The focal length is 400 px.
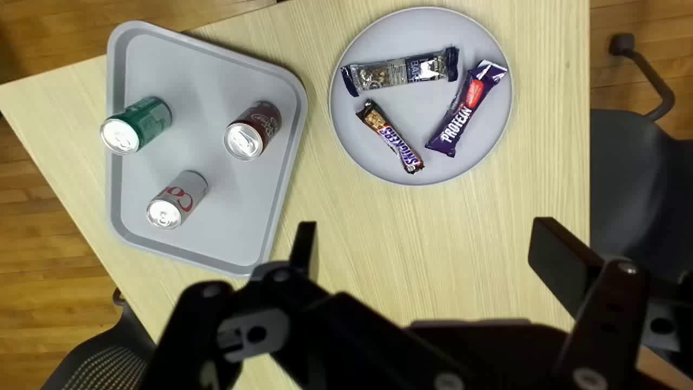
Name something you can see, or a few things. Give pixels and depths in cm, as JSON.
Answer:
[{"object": "silver Coke can", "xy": [184, 195], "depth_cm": 60.5}, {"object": "green can", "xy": [149, 119], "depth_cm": 57.1}, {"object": "Nut Bar", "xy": [400, 71], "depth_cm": 55.1}, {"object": "grey tray", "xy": [233, 217], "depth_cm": 71.4}, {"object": "dark red Dr Pepper can", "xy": [263, 124], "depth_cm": 54.4}, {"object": "purple Protein bar", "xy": [460, 113], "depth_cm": 56.2}]

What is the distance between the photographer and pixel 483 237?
0.692m

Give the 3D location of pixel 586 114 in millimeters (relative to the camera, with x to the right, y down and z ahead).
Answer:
(345, -112, 578)

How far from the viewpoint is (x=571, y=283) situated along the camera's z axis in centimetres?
12.8

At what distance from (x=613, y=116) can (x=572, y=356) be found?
3.097 feet

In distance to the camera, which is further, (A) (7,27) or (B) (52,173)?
(A) (7,27)

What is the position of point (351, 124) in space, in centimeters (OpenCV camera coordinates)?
(0.1, -10.2, 61.2)

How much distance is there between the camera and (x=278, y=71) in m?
0.572

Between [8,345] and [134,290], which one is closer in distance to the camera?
[134,290]

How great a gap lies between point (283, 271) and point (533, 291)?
0.740 m

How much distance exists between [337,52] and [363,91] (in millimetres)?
66

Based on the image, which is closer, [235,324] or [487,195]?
[235,324]

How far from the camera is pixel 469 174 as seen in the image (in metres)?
0.639

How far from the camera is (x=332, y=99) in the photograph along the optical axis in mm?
587

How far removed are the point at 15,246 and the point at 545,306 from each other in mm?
2099

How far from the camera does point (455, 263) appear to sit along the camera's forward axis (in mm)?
723

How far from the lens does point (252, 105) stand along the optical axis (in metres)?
0.595

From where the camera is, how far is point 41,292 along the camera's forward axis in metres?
1.859
